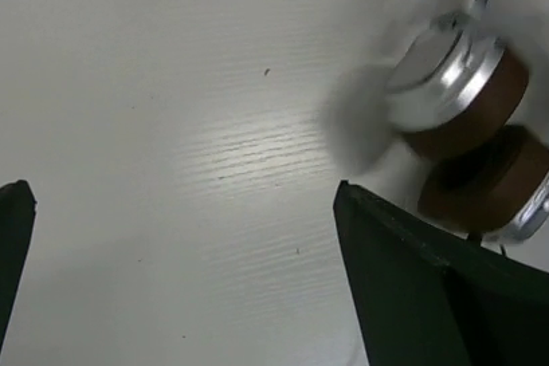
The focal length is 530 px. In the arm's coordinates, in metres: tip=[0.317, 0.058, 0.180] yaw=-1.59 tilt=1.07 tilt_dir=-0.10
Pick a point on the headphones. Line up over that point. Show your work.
Headphones: at (470, 98)
Spot straight below the gripper: (154, 217)
Error right in the image: about 0.162 m
Error up in the image: about 0.058 m
Image right, in the arm's axes = (cos(yaw), sin(yaw)) = (cos(-1.59), sin(-1.59)) = (-0.019, -1.000)
Image up, in the arm's axes = (-sin(yaw), cos(yaw)) = (1.000, -0.019)
Move = error right * image right + error up * image up = 0.162 * (-0.019, -1.000) + 0.058 * (1.000, -0.019) = (0.055, -0.163) m
Goal = tip + move = (0.317, 0.058) + (0.055, -0.163) = (0.372, -0.105) m
Distance to move = sqrt(0.055^2 + (-0.163)^2) = 0.172 m
Lined up to begin with (within 0.02 m)? 0.172 >= 0.02, so no
